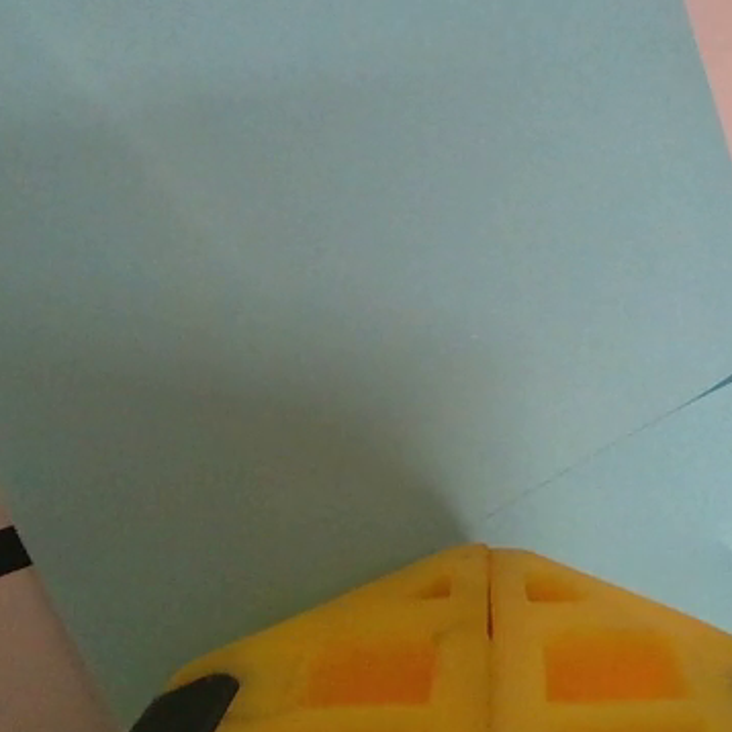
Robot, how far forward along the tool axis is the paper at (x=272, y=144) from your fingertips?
1.6 centimetres
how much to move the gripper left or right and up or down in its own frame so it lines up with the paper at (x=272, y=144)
2.2 centimetres to the left; 4.9 centimetres up
